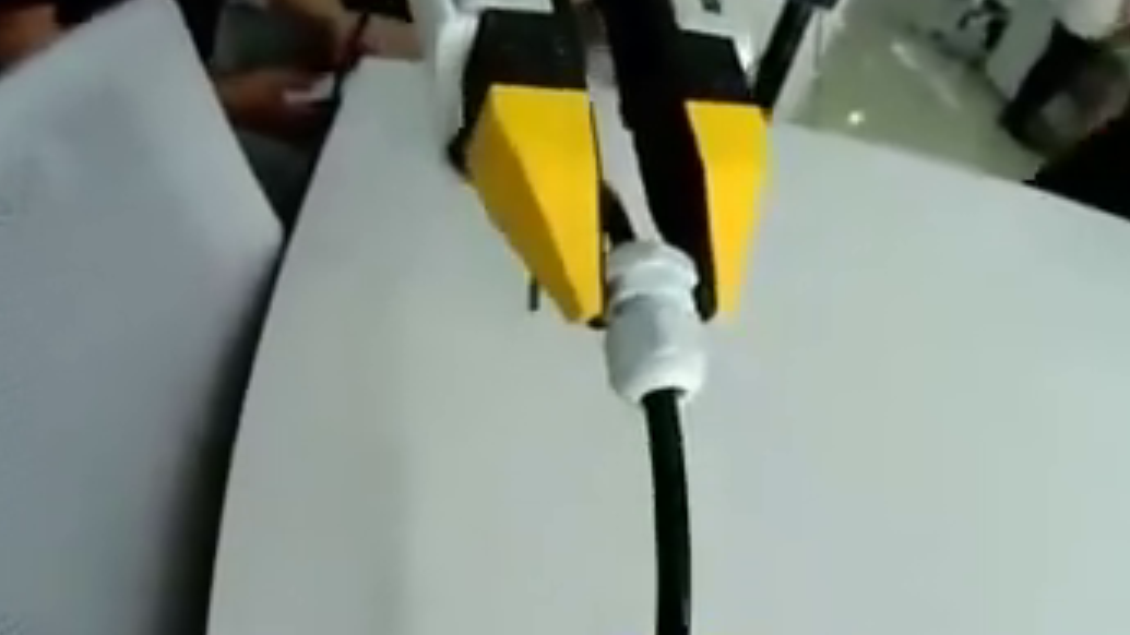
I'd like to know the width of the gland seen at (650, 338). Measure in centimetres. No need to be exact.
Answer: about 2 cm
